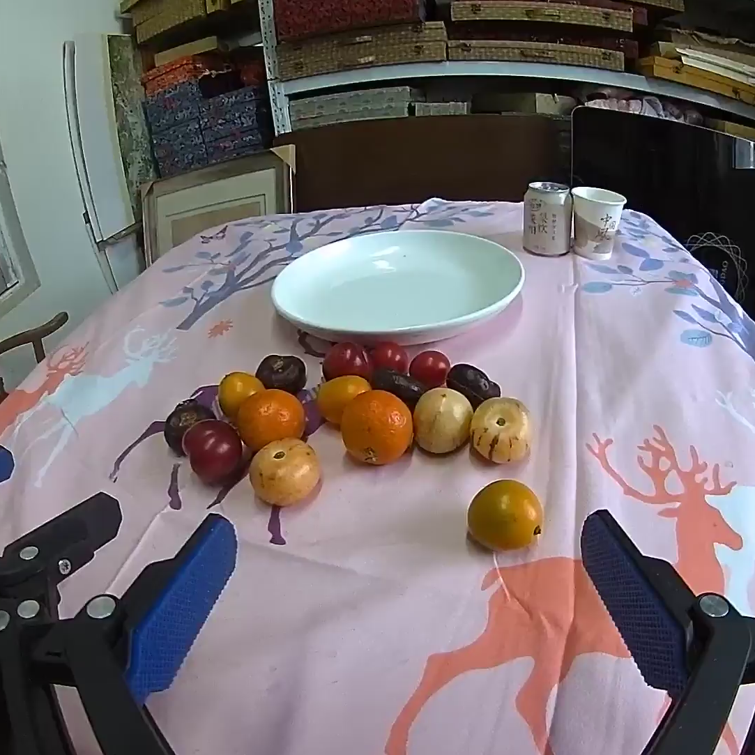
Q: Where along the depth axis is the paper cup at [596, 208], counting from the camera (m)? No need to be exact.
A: Its depth is about 0.46 meters.
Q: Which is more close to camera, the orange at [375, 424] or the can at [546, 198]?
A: Pretty sure it's the orange.
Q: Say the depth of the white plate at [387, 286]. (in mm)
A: That's 463 millimeters.
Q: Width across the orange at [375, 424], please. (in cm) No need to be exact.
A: That'd be about 4 centimeters.
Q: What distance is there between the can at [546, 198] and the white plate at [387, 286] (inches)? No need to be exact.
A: Close to 9 inches.
